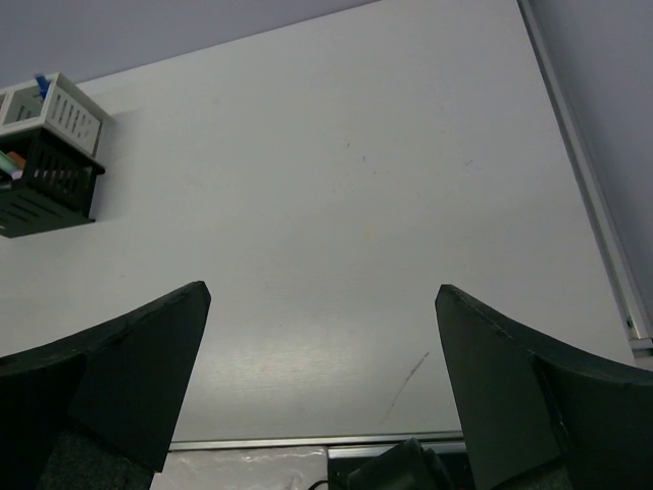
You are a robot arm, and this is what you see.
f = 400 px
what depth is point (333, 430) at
46.9 cm
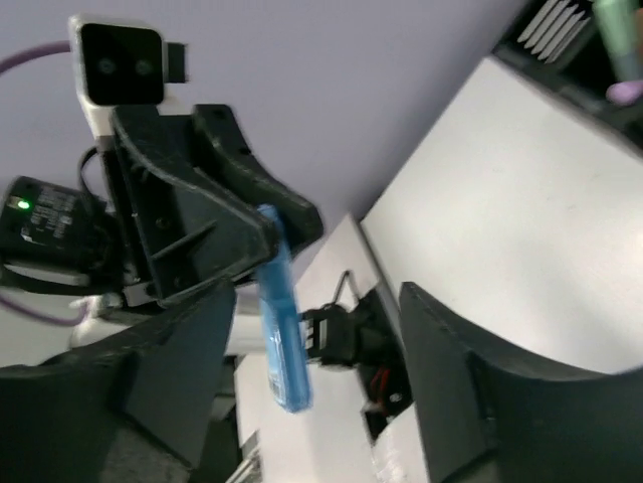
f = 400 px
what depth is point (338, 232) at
82.4 cm
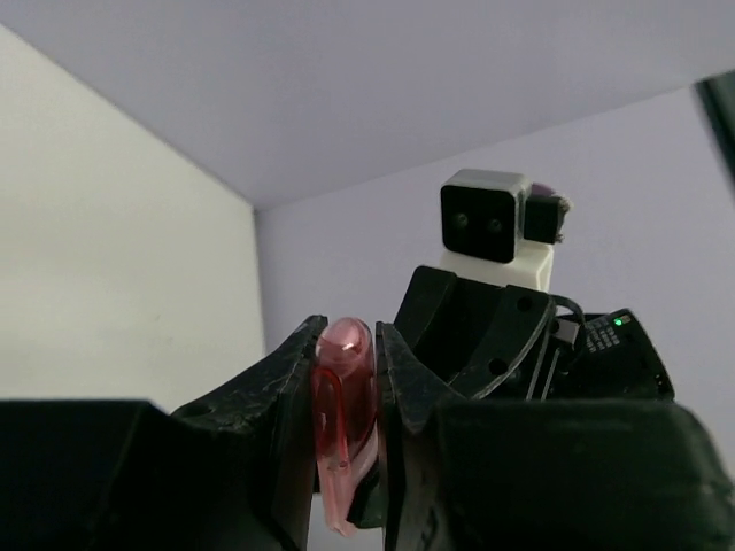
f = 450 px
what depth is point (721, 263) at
71.0 cm
